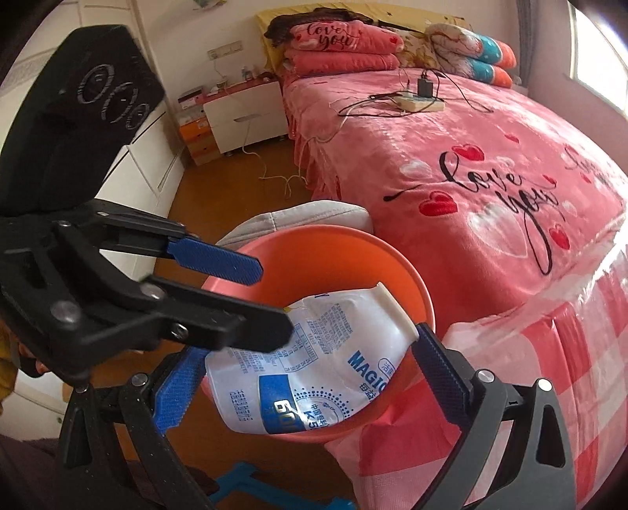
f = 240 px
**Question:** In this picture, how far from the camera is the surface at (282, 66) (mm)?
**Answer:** 1228 millimetres

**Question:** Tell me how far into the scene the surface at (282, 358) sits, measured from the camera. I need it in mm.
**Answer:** 96 millimetres

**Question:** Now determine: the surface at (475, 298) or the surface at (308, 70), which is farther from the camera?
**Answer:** the surface at (308, 70)

